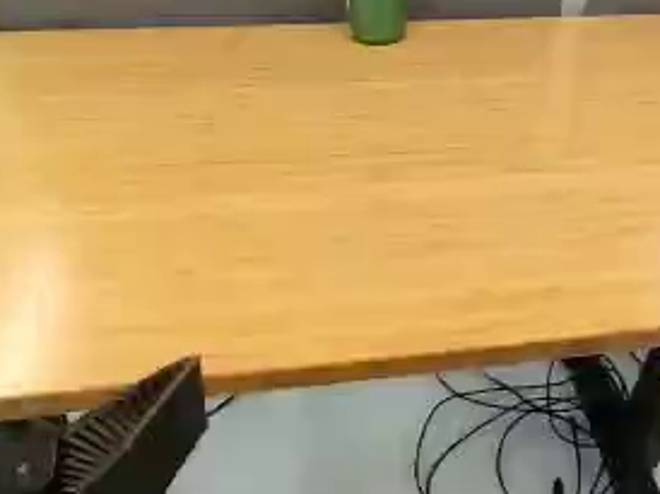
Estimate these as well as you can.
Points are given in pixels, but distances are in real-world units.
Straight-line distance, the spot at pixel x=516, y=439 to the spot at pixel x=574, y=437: 4.1 in.
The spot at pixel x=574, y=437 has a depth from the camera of 37.9 in.
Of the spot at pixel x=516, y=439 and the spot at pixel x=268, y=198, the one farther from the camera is the spot at pixel x=516, y=439.
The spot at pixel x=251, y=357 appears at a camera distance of 15.2 in.
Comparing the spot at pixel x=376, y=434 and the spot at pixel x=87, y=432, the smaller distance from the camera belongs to the spot at pixel x=87, y=432.
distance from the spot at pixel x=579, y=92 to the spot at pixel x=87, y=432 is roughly 25.0 in
